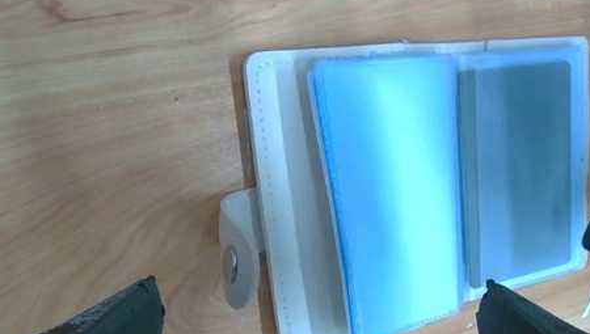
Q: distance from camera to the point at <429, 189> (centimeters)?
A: 20 centimeters
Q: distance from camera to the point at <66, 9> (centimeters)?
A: 16 centimeters
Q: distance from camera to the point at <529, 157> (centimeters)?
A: 22 centimeters
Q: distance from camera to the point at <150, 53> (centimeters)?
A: 17 centimeters
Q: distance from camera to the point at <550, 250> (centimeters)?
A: 23 centimeters
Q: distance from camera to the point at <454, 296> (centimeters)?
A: 21 centimeters
